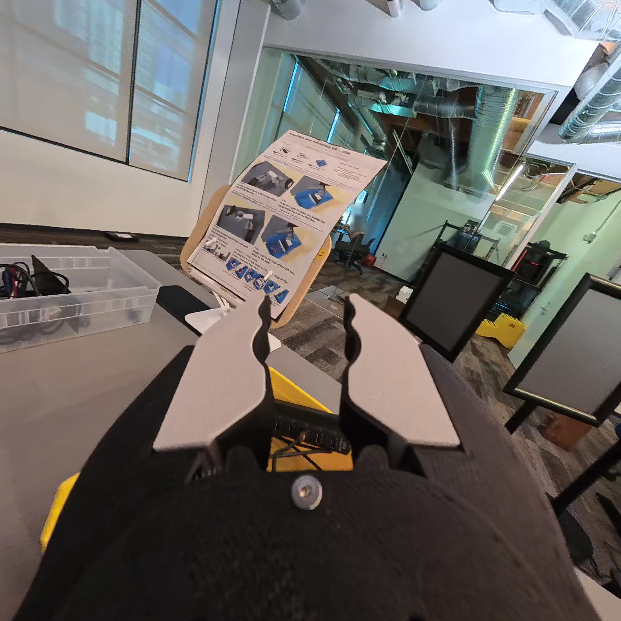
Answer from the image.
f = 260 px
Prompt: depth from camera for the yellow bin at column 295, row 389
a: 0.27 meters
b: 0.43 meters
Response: b

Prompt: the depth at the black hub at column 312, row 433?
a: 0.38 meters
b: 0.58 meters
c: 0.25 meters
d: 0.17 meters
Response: a

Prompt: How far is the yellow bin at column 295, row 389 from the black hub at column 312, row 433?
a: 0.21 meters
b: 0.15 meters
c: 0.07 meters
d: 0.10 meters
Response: c

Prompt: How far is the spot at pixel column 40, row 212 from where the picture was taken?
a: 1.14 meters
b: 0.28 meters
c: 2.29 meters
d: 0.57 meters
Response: c

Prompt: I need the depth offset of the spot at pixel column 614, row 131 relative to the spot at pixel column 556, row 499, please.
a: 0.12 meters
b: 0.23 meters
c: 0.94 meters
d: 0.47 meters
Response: c

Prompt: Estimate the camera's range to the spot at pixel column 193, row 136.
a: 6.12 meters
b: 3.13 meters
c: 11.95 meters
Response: b

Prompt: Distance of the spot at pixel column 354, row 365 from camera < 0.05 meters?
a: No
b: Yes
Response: a

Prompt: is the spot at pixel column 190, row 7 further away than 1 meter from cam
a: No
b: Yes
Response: b

